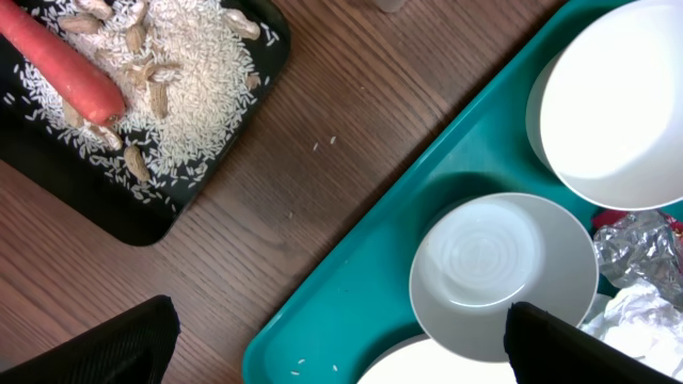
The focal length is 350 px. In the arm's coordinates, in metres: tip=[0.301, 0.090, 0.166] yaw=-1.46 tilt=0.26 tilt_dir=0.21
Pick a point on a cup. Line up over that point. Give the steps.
Cup: at (506, 252)
Going straight down, the gripper lands at: (347, 191)
Gap right in the image ≈ 0.121 m
Gap up in the image ≈ -0.043 m
Image right, in the arm's axes = (cos(yaw), sin(yaw)) = (cos(-1.46), sin(-1.46)) = (0.111, -0.994)
Image up, in the arm's axes = (-sin(yaw), cos(yaw)) = (0.994, 0.111)
Move = gap right × image right + gap up × image up = 0.121 × (0.111, -0.994) + (-0.043) × (0.994, 0.111) = (-0.029, -0.125) m
New position = tip + move = (0.301, 0.090) + (-0.029, -0.125) = (0.272, -0.035) m
Distance to move = √((-0.029)² + (-0.125)²) = 0.128 m
Lined up before the move (within 0.02 m)? 0.128 ≥ 0.02, so no
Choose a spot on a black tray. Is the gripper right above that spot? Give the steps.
Black tray: at (38, 155)
Going straight down, the gripper lands at: (347, 191)
Gap right in the image ≈ -0.235 m
Gap up in the image ≈ 0.025 m
Image right, in the arm's axes = (cos(yaw), sin(yaw)) = (cos(-1.46), sin(-1.46)) = (0.111, -0.994)
Image up, in the arm's axes = (-sin(yaw), cos(yaw)) = (0.994, 0.111)
Move = gap right × image right + gap up × image up = -0.235 × (0.111, -0.994) + 0.025 × (0.994, 0.111) = (-0.001, 0.236) m
New position = tip + move = (0.301, 0.090) + (-0.001, 0.236) = (0.300, 0.326) m
Distance to move = √((-0.001)² + 0.236²) = 0.236 m
Lined up (within 0.02 m)? 0.236 ≥ 0.02, so no
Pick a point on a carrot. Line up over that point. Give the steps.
Carrot: at (81, 83)
Going straight down, the gripper lands at: (347, 191)
Gap right in the image ≈ -0.176 m
Gap up in the image ≈ 0.075 m
Image right, in the arm's axes = (cos(yaw), sin(yaw)) = (cos(-1.46), sin(-1.46)) = (0.111, -0.994)
Image up, in the arm's axes = (-sin(yaw), cos(yaw)) = (0.994, 0.111)
Move = gap right × image right + gap up × image up = -0.176 × (0.111, -0.994) + 0.075 × (0.994, 0.111) = (0.055, 0.183) m
New position = tip + move = (0.301, 0.090) + (0.055, 0.183) = (0.356, 0.273) m
Distance to move = √(0.055² + 0.183²) = 0.191 m
Lined up before the move (within 0.02 m)? 0.191 ≥ 0.02, so no
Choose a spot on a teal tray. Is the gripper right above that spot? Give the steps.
Teal tray: at (345, 318)
Going straight down, the gripper lands at: (347, 191)
Gap right in the image ≈ -0.001 m
Gap up in the image ≈ -0.107 m
Image right, in the arm's axes = (cos(yaw), sin(yaw)) = (cos(-1.46), sin(-1.46)) = (0.111, -0.994)
Image up, in the arm's axes = (-sin(yaw), cos(yaw)) = (0.994, 0.111)
Move = gap right × image right + gap up × image up = -0.001 × (0.111, -0.994) + (-0.107) × (0.994, 0.111) = (-0.106, -0.011) m
New position = tip + move = (0.301, 0.090) + (-0.106, -0.011) = (0.195, 0.079) m
Distance to move = √((-0.106)² + (-0.011)²) = 0.107 m
Lined up (within 0.02 m)? 0.107 ≥ 0.02, so no
